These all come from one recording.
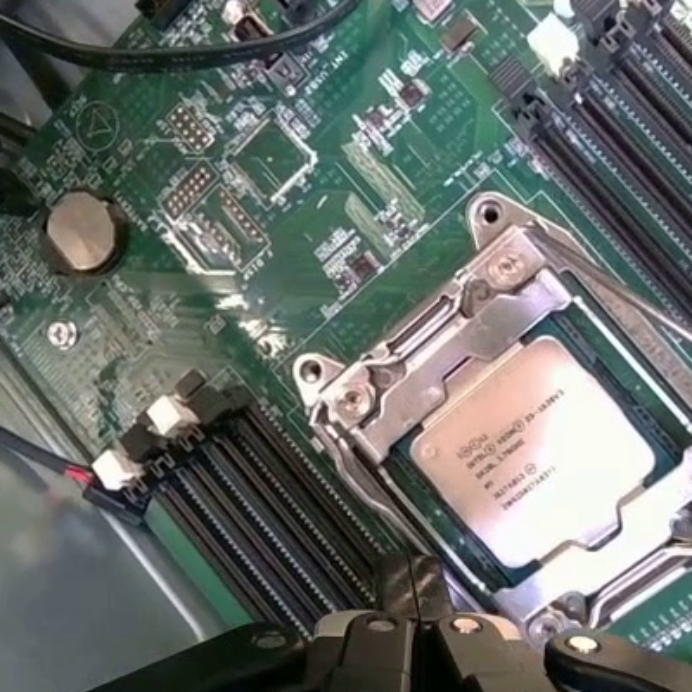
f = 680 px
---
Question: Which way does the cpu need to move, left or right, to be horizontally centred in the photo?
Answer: left

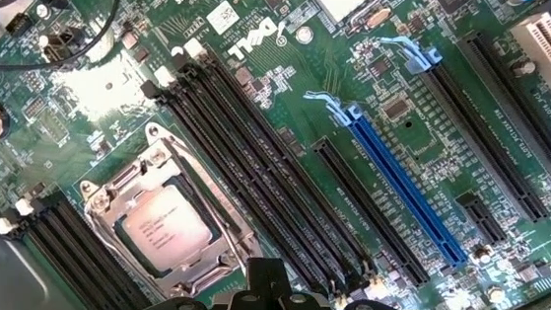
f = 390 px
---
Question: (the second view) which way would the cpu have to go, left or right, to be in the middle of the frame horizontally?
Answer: right

